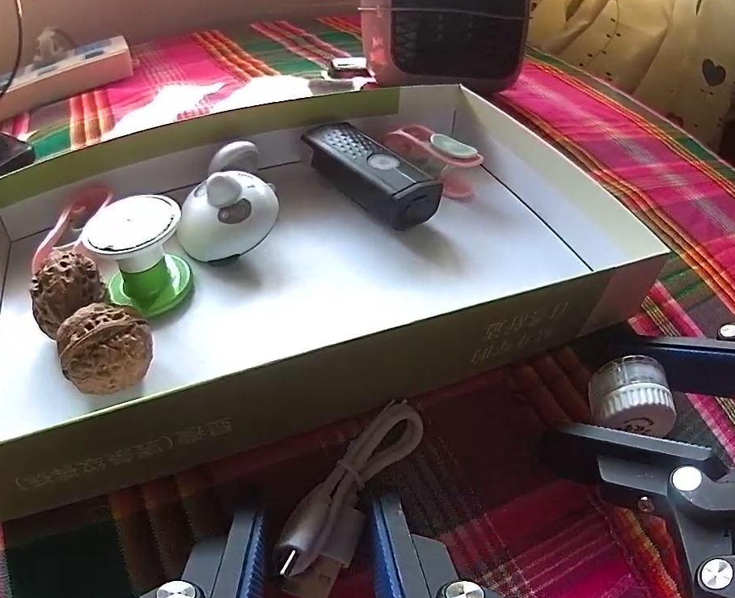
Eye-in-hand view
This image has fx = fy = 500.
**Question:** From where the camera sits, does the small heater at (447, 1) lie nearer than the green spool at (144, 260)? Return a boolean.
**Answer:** false

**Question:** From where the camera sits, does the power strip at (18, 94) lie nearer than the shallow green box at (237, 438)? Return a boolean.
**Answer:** false

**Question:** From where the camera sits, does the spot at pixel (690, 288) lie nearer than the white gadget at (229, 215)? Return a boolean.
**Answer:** false

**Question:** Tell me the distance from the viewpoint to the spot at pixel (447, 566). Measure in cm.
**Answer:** 8.4 cm

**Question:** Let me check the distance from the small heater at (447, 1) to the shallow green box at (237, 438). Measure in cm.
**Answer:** 29.1 cm

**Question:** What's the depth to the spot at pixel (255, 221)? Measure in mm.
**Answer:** 175 mm

